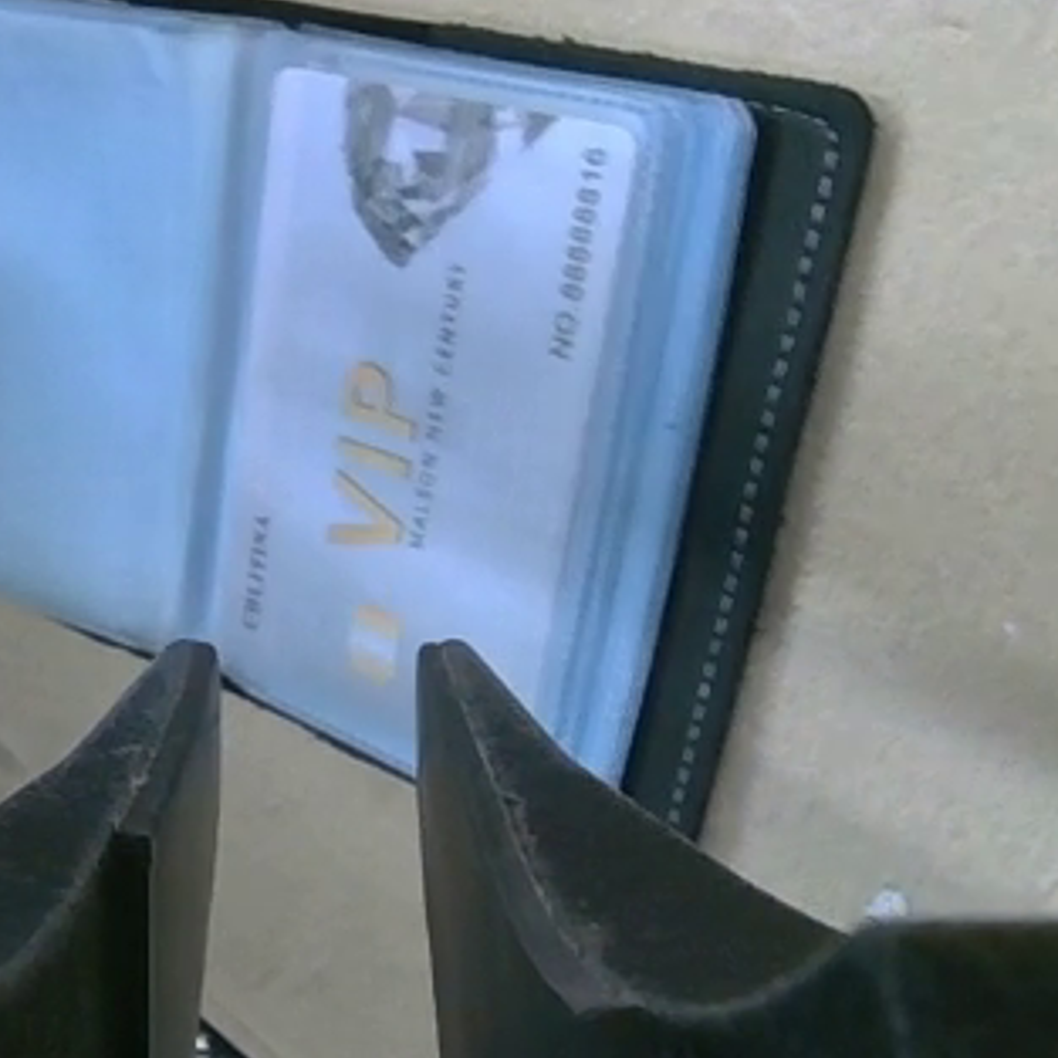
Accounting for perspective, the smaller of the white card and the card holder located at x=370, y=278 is the white card.
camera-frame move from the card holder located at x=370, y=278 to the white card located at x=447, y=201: 0.009 m to the right, 0.008 m up and 0.009 m back
